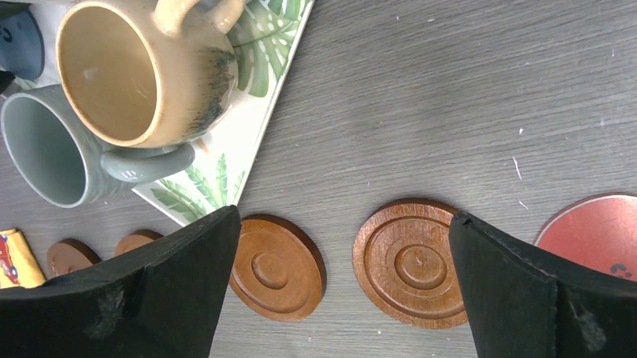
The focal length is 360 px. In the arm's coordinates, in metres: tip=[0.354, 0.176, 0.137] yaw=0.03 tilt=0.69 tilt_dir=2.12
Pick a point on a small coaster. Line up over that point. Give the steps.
Small coaster: at (620, 234)
Going straight down, the gripper lands at: (410, 152)
Error right in the image ≈ 0.137 m
Error up in the image ≈ -0.042 m
Image right, in the arm's axes = (cos(yaw), sin(yaw)) = (cos(0.03), sin(0.03)) = (1.000, 0.030)
Image up, in the arm's axes = (-sin(yaw), cos(yaw)) = (-0.030, 1.000)
Move = error right × image right + error up × image up = 0.137 × (1.000, 0.030) + (-0.042) × (-0.030, 1.000) = (0.138, -0.038) m
Target = tip + move = (0.354, 0.176) + (0.138, -0.038) = (0.492, 0.138) m
Distance to move = √(0.138² + (-0.038)²) = 0.143 m
Lined up before the move (within 0.02 m)? 0.143 ≥ 0.02, so no
